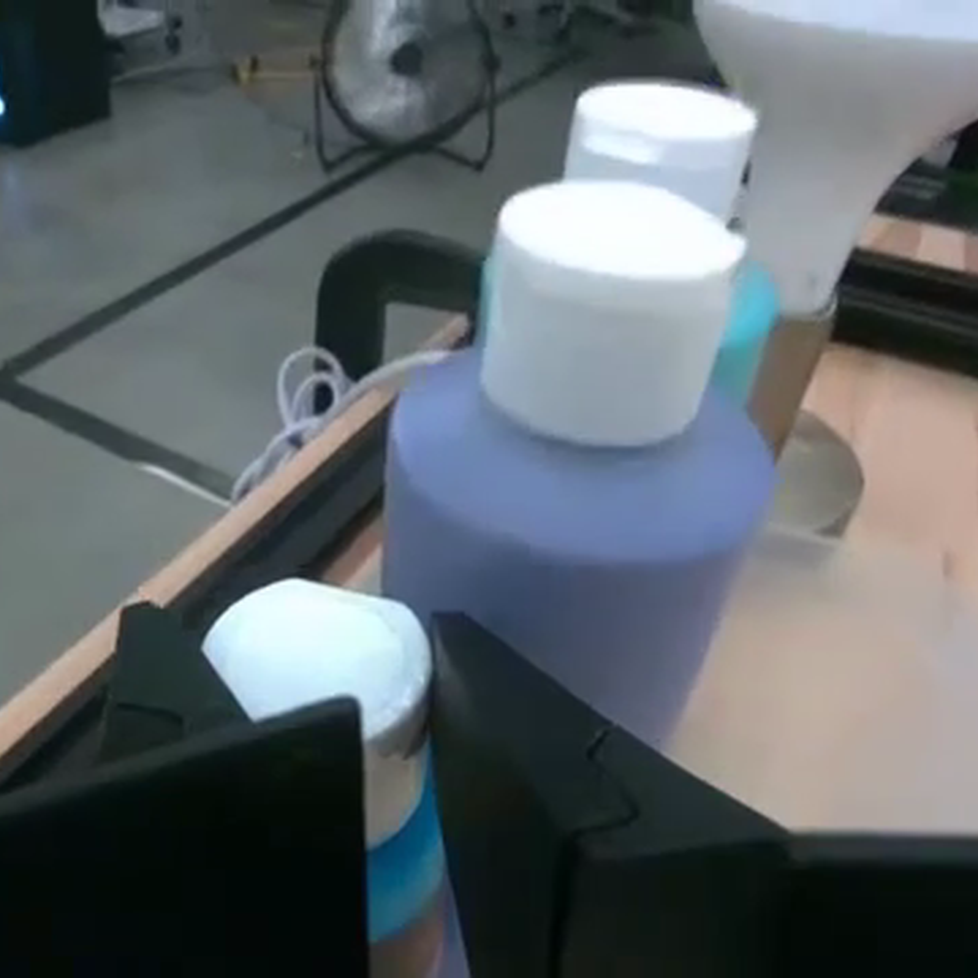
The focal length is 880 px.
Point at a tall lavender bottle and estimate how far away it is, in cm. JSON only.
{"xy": [577, 474], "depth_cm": 10.0}
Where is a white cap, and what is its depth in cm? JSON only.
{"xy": [612, 267], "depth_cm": 8.8}
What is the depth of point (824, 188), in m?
0.240
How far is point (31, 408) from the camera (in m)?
1.814
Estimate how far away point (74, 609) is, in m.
1.393
